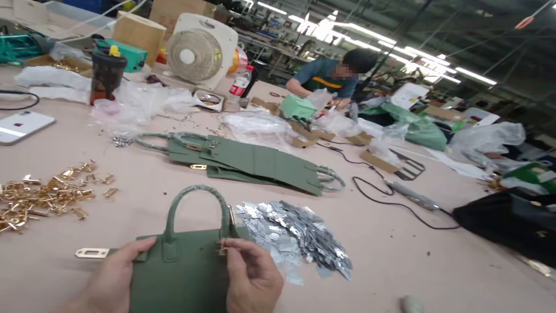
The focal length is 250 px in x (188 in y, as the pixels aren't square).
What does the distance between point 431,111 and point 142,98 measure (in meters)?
2.701

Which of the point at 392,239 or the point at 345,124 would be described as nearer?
the point at 392,239

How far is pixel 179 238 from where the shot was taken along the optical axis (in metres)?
0.357

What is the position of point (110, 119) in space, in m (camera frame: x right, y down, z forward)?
(-0.433, -0.126, 0.580)

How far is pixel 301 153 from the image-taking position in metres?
0.966

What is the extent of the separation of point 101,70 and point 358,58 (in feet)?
5.210

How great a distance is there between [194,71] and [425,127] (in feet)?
5.411

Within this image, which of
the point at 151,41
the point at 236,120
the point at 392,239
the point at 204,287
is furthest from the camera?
the point at 151,41

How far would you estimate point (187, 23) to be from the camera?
94.1cm

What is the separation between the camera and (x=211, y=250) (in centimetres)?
37.2

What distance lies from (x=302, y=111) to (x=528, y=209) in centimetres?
82.3

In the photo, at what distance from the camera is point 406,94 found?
8.107 ft

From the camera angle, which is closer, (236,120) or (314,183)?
(314,183)

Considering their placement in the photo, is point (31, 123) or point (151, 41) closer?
point (31, 123)

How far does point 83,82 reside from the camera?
611mm

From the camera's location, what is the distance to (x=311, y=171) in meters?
0.830

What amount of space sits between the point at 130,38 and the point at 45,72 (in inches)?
20.44

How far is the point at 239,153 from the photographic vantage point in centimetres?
72.0

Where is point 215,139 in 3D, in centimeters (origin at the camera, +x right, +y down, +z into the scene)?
(-18.6, -6.5, 73.0)

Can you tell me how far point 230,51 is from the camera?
3.262 ft

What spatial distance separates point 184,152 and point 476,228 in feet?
3.399

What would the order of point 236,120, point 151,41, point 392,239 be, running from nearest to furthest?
point 392,239 < point 236,120 < point 151,41

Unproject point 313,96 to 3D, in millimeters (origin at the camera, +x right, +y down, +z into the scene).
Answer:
(164, -382, 1249)
